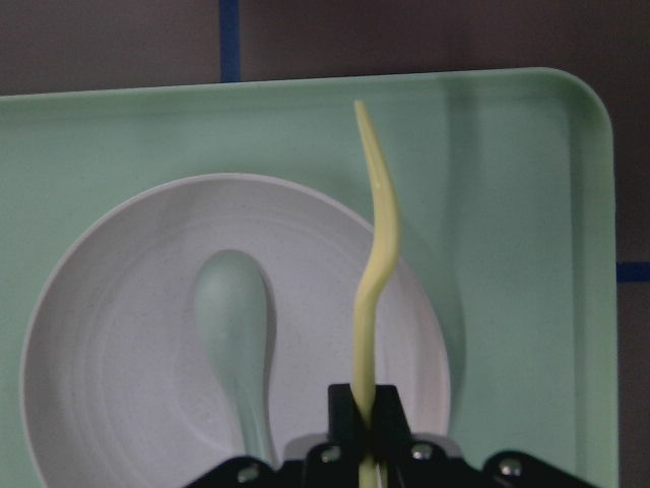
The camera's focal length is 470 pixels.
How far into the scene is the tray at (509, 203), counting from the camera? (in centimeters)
23.3 cm.
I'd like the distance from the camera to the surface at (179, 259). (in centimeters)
23.6 cm.
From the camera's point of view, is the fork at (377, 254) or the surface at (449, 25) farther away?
The surface at (449, 25).
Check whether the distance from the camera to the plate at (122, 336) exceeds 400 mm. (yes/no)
No.
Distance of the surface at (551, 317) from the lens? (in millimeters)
232 mm.
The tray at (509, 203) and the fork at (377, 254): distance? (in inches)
3.6 in.
